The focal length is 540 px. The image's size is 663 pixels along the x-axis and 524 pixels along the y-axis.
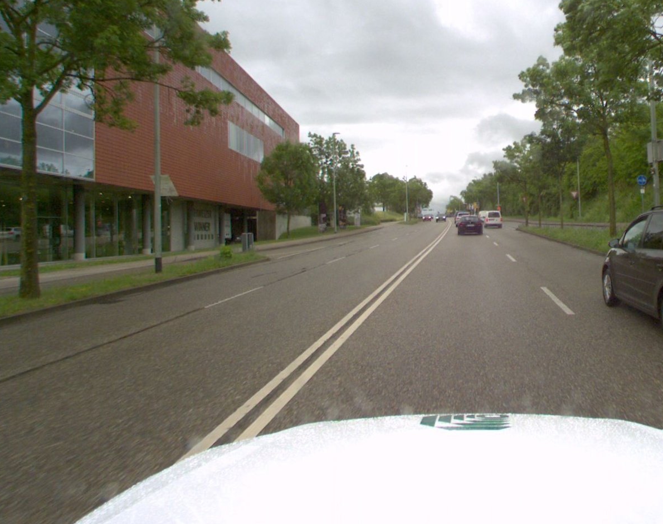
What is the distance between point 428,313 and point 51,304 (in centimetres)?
824

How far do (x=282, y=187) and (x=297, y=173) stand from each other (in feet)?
6.24

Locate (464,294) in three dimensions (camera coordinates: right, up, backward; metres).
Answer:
(2.57, -0.63, -10.08)

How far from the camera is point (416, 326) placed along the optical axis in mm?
7363

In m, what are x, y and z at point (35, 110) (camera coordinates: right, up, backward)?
(-6.20, 3.35, -13.40)

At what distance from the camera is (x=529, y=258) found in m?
16.7

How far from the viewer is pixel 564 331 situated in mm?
6478

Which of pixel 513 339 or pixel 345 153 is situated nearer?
pixel 513 339

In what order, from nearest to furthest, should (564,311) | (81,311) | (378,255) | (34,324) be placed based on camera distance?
1. (564,311)
2. (34,324)
3. (81,311)
4. (378,255)

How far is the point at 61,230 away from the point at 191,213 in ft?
32.6

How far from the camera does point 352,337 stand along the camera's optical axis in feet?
23.2

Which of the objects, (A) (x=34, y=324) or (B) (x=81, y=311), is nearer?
(A) (x=34, y=324)

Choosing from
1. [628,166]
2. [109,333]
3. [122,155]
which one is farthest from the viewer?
[628,166]

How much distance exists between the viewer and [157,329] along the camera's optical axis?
361 inches

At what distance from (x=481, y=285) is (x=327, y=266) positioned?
26.2 ft

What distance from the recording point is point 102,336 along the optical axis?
29.3 feet

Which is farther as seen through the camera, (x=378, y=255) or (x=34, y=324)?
(x=378, y=255)

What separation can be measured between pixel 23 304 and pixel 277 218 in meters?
49.5

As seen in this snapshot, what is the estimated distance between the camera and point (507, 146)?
4586 cm

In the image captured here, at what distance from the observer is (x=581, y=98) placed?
17610 mm

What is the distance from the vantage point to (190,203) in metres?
47.1

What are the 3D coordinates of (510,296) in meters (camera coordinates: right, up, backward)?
(3.23, -0.64, -9.33)

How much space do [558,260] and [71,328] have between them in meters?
12.4
